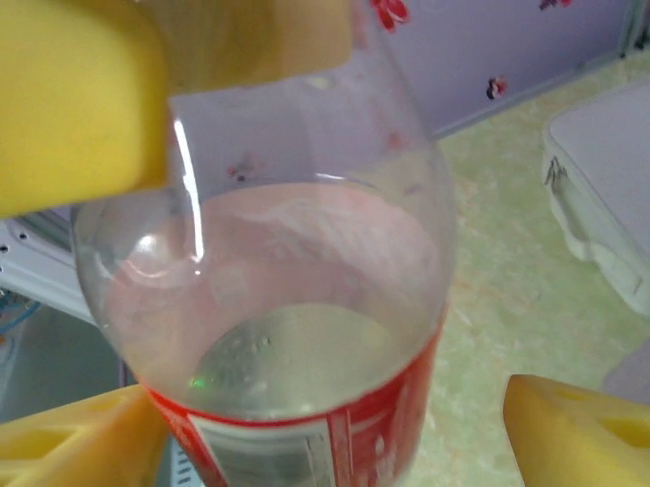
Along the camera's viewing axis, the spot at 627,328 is 0.401 meters out.
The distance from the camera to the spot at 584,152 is 0.425 meters.
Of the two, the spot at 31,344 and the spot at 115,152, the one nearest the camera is the spot at 115,152.
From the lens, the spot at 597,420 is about 0.068 meters away.
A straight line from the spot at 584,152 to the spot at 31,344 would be 0.805 meters long.
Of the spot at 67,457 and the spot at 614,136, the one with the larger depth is the spot at 614,136.
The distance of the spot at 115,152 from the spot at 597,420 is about 0.086 meters.
